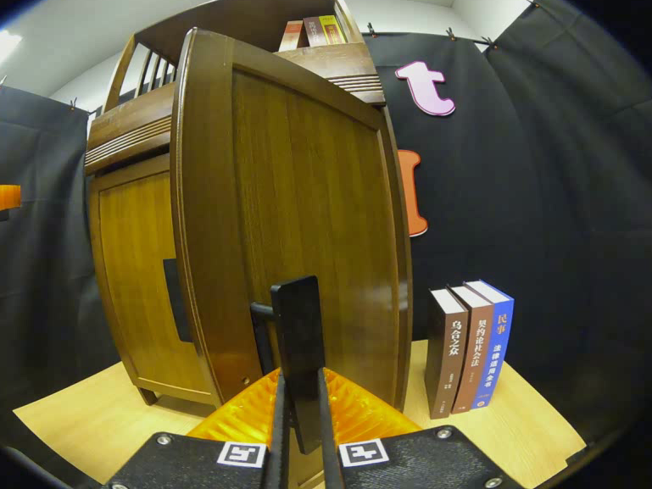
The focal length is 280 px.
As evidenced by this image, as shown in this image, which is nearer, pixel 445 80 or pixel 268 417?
pixel 268 417

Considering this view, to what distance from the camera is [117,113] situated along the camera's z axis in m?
0.358

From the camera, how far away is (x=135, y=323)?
15.49 inches

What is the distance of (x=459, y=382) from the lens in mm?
387

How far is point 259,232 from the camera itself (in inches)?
6.92

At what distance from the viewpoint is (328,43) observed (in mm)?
478

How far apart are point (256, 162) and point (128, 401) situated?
2.388ft

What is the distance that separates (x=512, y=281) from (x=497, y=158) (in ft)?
1.588

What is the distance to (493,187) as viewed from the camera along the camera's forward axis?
78.8 cm

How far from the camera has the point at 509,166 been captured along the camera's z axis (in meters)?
0.772

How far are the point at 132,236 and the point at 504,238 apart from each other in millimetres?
1032

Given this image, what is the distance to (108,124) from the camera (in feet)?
1.177

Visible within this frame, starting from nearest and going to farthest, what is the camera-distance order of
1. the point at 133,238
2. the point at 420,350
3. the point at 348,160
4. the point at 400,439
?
the point at 400,439, the point at 348,160, the point at 133,238, the point at 420,350

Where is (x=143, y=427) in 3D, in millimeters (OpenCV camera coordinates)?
(-369, 450, 347)

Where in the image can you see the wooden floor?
(104, 434)

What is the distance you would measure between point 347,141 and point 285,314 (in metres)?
0.227

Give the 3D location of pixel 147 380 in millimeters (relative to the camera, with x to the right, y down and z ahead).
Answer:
(-366, 333, 412)

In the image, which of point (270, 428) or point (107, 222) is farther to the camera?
point (107, 222)
